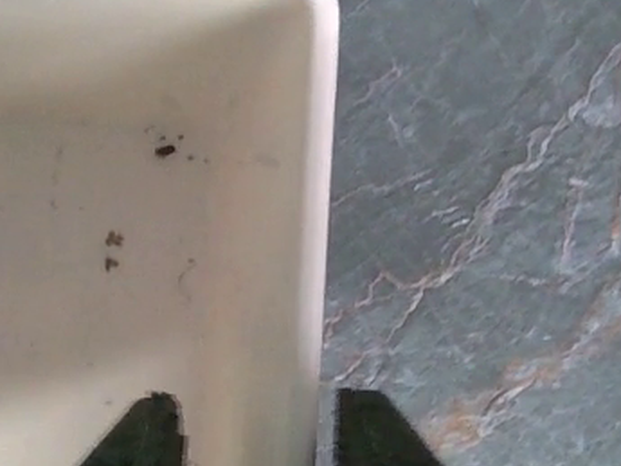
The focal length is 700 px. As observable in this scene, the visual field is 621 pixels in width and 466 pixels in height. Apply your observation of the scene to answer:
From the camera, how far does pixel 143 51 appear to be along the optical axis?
0.110 meters

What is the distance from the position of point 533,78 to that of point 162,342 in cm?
10.4

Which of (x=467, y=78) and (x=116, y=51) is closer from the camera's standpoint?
(x=116, y=51)

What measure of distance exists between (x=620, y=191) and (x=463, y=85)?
4.5cm

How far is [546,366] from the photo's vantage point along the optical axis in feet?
0.529

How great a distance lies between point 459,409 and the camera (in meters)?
0.157

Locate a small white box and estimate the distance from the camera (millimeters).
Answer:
(36,207), 142 millimeters

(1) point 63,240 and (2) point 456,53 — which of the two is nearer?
(1) point 63,240

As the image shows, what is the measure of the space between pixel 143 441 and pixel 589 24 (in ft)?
0.482

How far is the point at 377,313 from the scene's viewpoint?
155mm

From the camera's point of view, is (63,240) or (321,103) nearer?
(321,103)

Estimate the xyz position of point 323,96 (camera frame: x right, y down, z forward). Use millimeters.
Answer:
(1, -17, 86)

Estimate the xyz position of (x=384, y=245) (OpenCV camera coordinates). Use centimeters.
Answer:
(1.6, 0.3, 15.7)

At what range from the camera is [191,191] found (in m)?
0.146

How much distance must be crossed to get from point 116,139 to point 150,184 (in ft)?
0.039

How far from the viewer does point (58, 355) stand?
141 mm

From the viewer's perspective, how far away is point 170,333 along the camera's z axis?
144 mm

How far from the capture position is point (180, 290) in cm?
14.5
